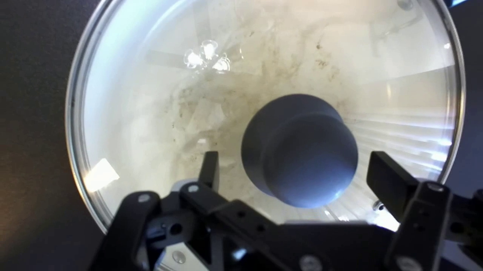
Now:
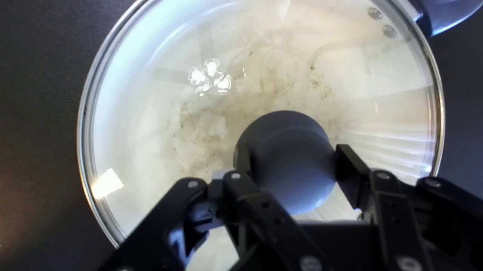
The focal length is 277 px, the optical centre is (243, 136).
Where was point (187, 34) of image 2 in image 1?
[182, 13]
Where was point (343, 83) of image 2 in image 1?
[351, 64]
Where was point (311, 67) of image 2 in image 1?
[317, 47]
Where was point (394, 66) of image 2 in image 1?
[409, 43]
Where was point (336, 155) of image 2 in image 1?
moved
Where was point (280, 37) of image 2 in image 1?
[284, 14]
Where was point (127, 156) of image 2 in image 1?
[122, 149]
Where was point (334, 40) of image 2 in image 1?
[342, 17]
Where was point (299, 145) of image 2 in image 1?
[312, 134]
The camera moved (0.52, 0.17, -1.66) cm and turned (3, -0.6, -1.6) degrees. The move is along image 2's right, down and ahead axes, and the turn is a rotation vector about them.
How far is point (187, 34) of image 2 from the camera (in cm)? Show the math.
Same point in image 1: (182, 13)
Lens distortion: small
Without the rotation = (182, 13) rotated by (-3, 0.6, 1.6) degrees = (189, 29)
Disparity in y = 29 − 34 = -5 px, too small to triangulate
Depth by eye ≈ 24.1 cm
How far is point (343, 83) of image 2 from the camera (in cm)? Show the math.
Same point in image 1: (351, 64)
Lens distortion: small
Without the rotation = (351, 64) rotated by (-3, 0.6, 1.6) degrees = (355, 82)
Disparity in x = 355 − 343 = 12 px
Pixels from centre = 355 − 243 = 112 px
Depth = (focal length × move right − pixels from centre × move ahead) / disparity = (277 × 0.52 − 112 × (-1.66)) / 12 = (144.04 − (-185.92)) / 12 = 329.96 / 12 = 27.5 cm
